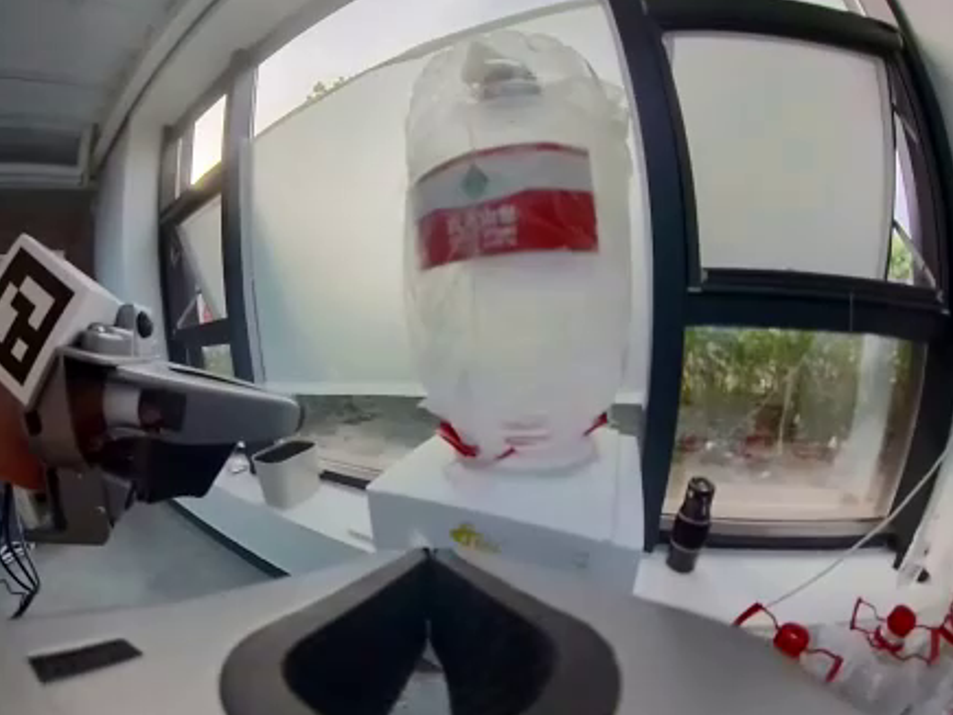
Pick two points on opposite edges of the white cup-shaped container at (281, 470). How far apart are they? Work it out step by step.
Actual size: about 22.2 cm
Edges: (261, 484), (316, 462)
Size in pixels = sqrt((316 - 261)^2 + (484 - 462)^2) = 59 px
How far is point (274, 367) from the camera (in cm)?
146.9
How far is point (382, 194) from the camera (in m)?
1.037
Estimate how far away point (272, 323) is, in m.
1.418
